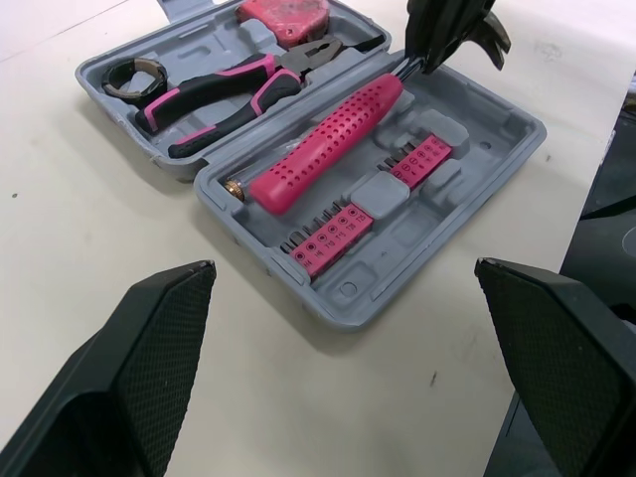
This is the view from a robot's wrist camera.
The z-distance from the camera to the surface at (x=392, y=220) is 0.212m.
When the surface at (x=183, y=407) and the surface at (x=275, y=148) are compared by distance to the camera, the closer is the surface at (x=183, y=407).
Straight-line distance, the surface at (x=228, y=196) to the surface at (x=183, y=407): 0.139m.
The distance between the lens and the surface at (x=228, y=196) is 0.206m.
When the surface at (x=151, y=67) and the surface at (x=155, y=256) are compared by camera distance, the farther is the surface at (x=151, y=67).
